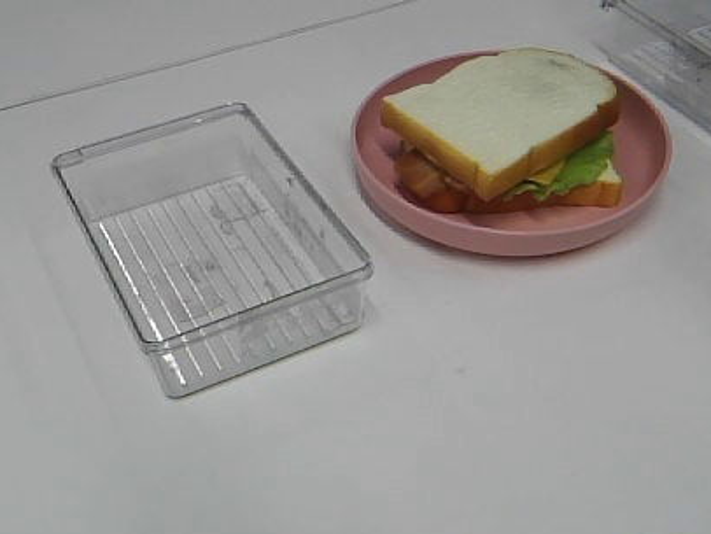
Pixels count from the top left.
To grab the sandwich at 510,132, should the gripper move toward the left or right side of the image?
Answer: right
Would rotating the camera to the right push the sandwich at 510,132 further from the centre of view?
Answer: no
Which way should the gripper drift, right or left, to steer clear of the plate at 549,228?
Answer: left
